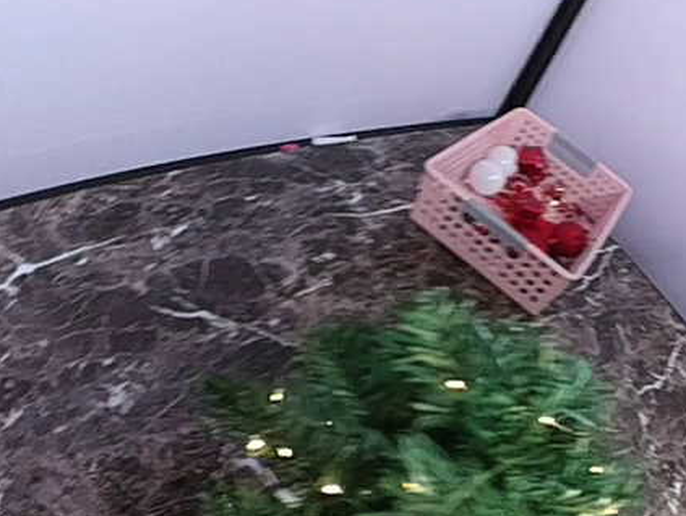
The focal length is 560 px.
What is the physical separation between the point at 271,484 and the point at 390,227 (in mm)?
336

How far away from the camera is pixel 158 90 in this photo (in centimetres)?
55.9

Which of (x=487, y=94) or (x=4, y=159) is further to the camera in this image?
(x=487, y=94)

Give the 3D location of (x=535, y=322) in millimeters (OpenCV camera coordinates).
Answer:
(221, 73, 608)

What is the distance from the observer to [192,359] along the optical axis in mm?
459

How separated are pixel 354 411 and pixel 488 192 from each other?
52.9 cm

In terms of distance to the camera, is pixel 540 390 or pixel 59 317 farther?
pixel 59 317

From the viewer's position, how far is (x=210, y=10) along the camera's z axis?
20.52 inches

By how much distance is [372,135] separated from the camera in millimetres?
799

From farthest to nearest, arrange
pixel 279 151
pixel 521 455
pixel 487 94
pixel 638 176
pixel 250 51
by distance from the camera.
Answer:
pixel 487 94, pixel 638 176, pixel 279 151, pixel 250 51, pixel 521 455

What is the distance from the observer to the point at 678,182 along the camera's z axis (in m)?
0.74

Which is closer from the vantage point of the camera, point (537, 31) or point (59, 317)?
point (59, 317)

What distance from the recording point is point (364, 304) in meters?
0.56

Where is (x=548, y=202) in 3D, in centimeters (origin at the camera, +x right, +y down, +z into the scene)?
(30.1, -8.4, 77.6)

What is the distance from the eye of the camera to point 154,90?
556 millimetres

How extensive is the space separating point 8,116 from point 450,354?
1.587 feet

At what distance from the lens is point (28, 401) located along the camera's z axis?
387 mm

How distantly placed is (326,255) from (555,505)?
1.370ft

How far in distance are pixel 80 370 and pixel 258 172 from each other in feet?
1.03

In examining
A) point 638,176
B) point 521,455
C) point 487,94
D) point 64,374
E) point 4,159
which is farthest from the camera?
point 487,94

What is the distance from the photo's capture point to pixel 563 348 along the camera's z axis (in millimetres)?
591

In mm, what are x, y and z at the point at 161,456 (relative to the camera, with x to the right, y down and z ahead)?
(-142, 150, 394)

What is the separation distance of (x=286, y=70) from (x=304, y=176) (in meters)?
0.13
